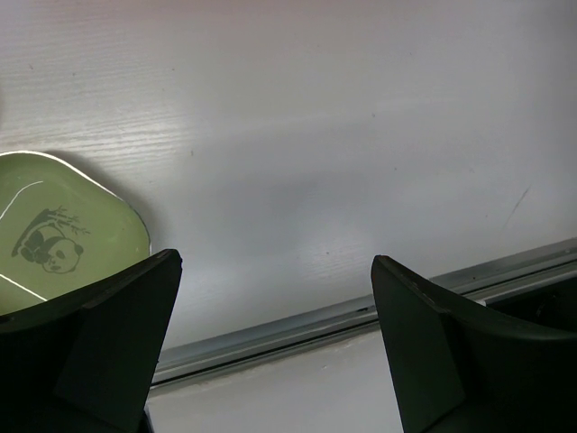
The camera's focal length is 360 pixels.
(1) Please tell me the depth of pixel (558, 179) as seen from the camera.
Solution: In camera coordinates, pixel (558, 179) has a depth of 17.4 in.
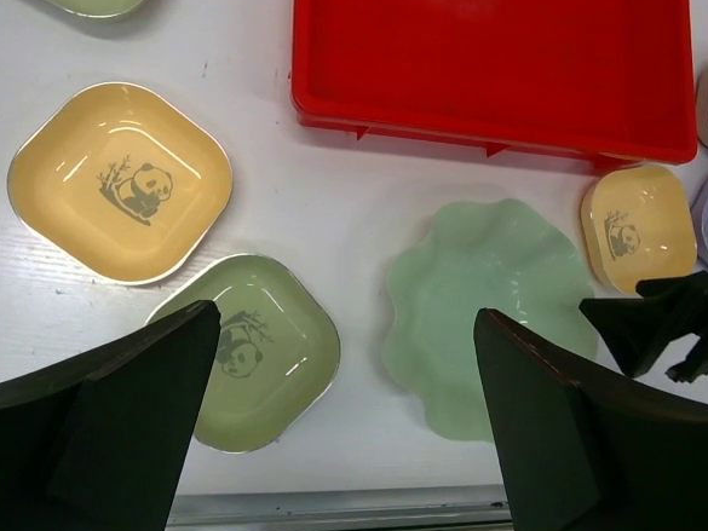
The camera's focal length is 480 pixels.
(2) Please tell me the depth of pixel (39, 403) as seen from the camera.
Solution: In camera coordinates, pixel (39, 403) has a depth of 2.8 in.
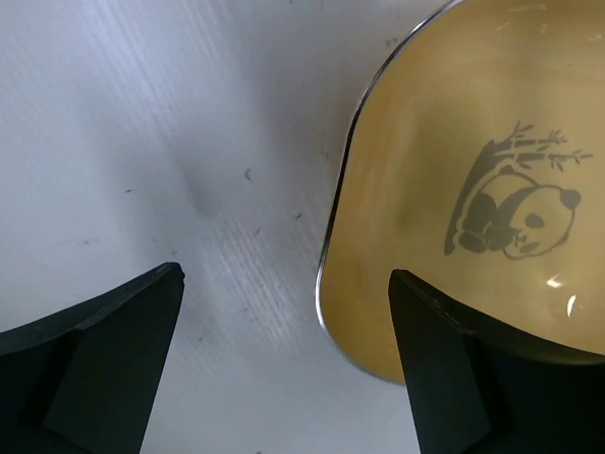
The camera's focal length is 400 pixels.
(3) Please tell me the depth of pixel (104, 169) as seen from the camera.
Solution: In camera coordinates, pixel (104, 169) has a depth of 6.1 in.
